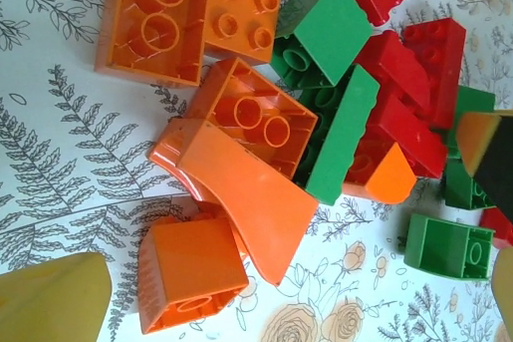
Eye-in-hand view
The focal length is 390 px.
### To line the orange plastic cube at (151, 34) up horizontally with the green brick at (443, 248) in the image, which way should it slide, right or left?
right

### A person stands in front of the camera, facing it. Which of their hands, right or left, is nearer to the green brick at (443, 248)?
left

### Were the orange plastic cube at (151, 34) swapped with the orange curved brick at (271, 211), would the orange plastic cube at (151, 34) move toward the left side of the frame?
no

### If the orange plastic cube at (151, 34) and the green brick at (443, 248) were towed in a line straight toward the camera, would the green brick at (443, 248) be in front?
no

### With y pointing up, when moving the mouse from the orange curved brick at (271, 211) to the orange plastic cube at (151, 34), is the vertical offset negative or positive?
positive

